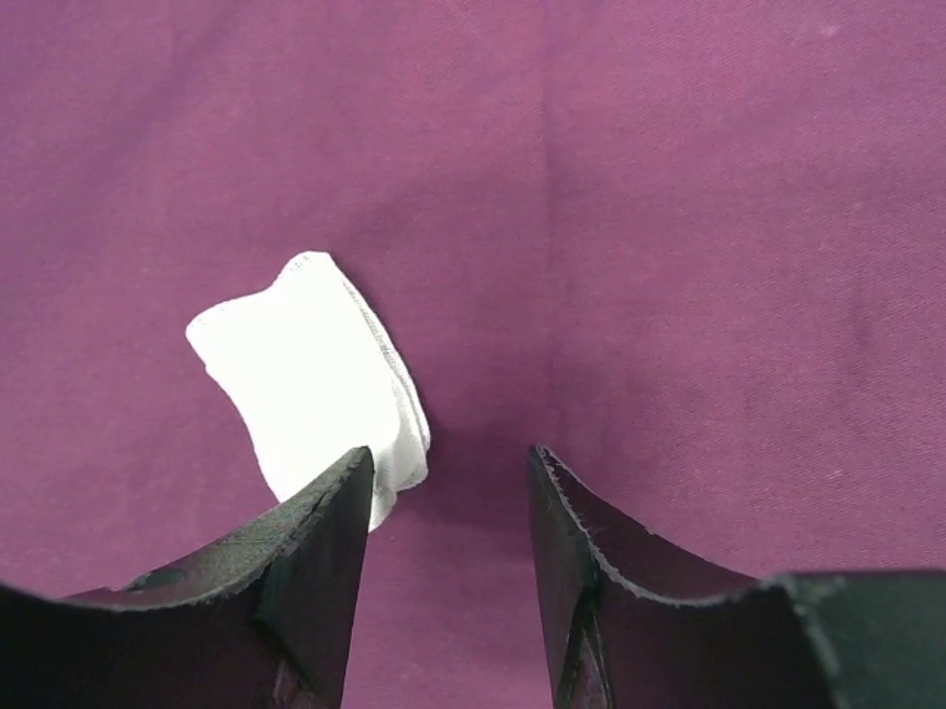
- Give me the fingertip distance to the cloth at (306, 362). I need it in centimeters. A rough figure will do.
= 5
